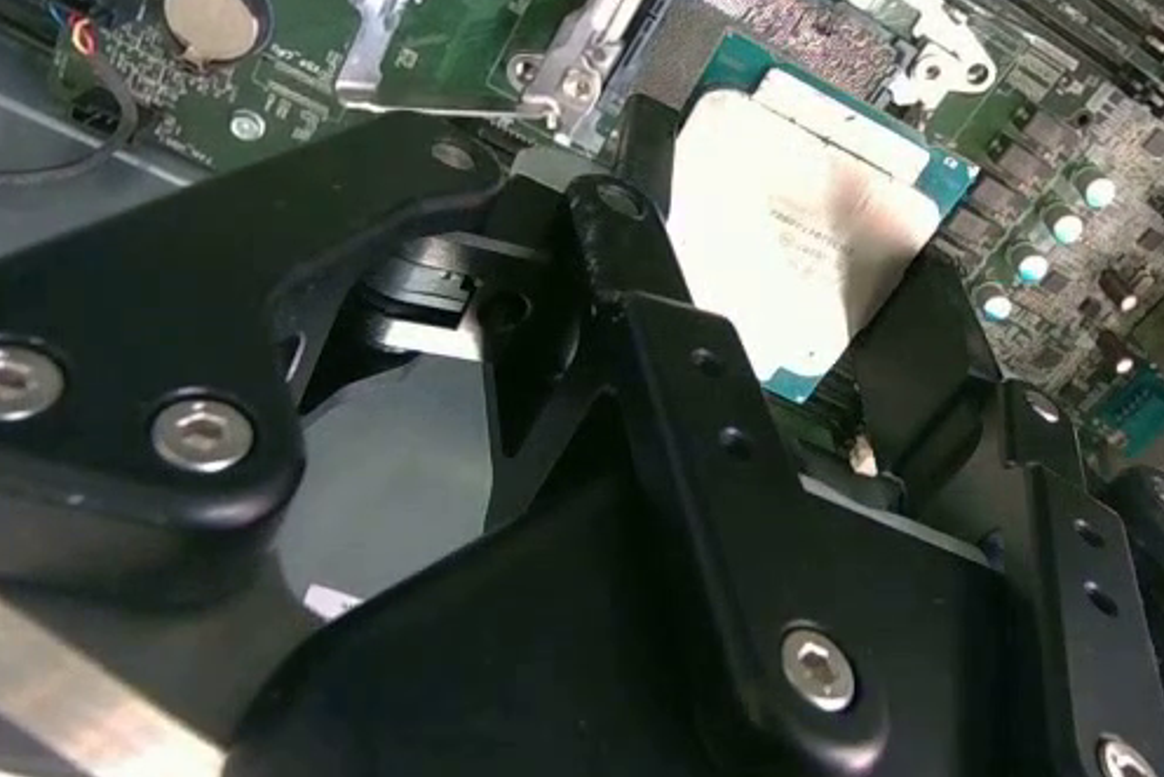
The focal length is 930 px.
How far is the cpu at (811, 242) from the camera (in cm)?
15.6
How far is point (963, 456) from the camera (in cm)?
12.2
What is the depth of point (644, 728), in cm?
6.3
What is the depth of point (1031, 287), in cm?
26.3
